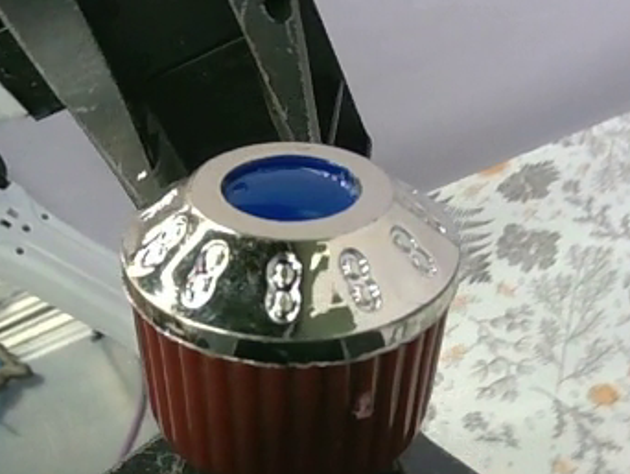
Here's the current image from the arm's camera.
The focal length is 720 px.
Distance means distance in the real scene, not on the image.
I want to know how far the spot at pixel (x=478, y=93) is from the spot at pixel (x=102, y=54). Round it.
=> Approx. 65 centimetres.
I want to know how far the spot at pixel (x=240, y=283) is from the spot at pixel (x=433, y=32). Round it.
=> Approx. 72 centimetres.
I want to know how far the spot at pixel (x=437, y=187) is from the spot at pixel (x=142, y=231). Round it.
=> Approx. 81 centimetres.
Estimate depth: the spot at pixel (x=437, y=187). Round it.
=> Approx. 88 centimetres.
